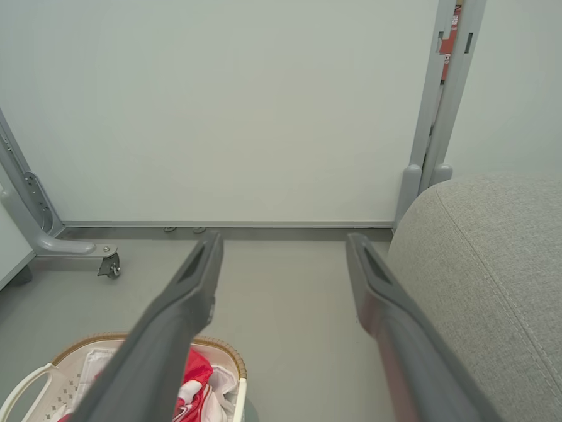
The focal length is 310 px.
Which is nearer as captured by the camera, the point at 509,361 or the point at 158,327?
the point at 158,327

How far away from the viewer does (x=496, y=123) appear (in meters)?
0.657

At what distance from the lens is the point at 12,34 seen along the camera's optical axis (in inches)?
23.91

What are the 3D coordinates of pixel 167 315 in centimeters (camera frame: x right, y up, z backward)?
(-2.8, -2.6, -7.5)

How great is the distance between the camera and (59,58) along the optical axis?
63.2 cm

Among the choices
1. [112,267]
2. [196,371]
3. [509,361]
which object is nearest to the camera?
[509,361]

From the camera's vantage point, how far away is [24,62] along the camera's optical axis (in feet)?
2.093

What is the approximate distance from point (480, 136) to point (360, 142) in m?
0.256

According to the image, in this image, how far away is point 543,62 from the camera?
58.7 centimetres

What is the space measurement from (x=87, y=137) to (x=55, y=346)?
47.7cm

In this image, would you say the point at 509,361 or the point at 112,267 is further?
the point at 112,267

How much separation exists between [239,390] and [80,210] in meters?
0.734

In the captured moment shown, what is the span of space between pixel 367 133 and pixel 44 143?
0.781 metres

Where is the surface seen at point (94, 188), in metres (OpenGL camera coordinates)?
(-0.497, 0.059, -0.805)

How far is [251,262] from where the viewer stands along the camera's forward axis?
2.655ft

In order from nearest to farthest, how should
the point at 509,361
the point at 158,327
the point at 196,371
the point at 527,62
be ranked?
the point at 158,327 → the point at 509,361 → the point at 196,371 → the point at 527,62

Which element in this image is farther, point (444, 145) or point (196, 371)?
point (444, 145)

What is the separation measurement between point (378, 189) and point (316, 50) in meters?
0.346

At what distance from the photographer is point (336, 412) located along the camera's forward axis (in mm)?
497

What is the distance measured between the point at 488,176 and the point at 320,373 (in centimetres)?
42.3

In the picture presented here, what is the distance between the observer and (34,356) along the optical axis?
1.981 feet

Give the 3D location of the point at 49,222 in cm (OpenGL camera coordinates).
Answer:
(-66.2, -3.3, -85.2)

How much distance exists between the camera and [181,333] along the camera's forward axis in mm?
75
